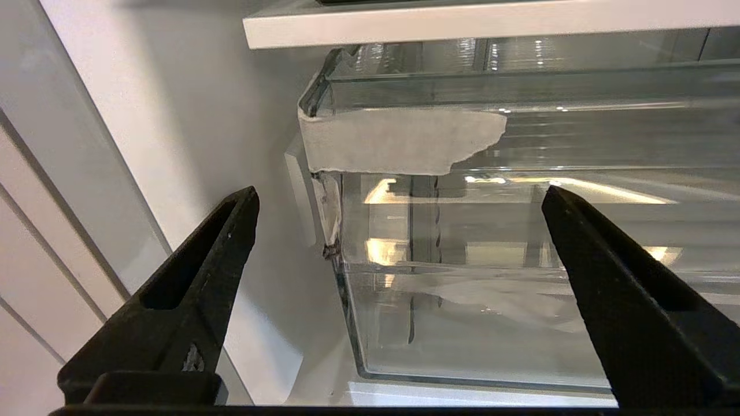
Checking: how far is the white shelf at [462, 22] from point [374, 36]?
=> 2.2 centimetres
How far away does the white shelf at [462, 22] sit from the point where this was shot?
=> 9.0 centimetres
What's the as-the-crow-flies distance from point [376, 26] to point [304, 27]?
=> 1.9 centimetres
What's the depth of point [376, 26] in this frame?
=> 9.4 centimetres
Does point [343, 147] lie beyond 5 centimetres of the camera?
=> yes
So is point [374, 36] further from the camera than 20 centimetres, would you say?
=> no
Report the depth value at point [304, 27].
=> 9.7 centimetres
